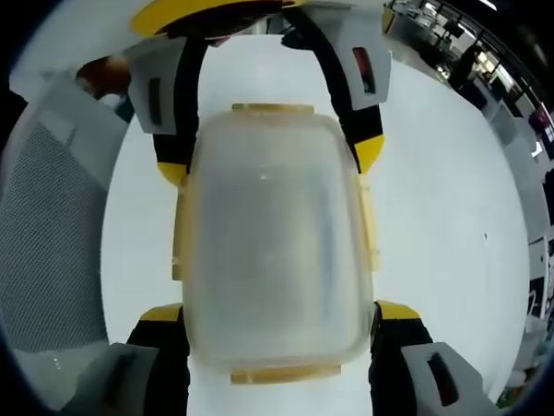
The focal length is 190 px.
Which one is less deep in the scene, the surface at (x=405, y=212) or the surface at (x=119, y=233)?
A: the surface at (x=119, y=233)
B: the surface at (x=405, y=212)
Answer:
A: the surface at (x=119, y=233)
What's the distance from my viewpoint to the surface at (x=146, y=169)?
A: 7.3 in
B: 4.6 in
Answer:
A: 7.3 in
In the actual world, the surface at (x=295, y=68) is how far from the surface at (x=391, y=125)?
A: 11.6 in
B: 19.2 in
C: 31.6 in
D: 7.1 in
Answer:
D: 7.1 in
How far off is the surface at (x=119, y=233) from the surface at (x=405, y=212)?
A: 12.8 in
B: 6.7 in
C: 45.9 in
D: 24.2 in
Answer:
A: 12.8 in
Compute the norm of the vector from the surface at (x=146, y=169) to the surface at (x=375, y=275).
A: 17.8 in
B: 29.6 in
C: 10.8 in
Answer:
C: 10.8 in
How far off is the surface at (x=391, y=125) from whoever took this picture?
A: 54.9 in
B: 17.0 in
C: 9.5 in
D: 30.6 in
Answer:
C: 9.5 in
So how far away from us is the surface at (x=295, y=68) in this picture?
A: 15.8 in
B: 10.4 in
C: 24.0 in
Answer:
B: 10.4 in
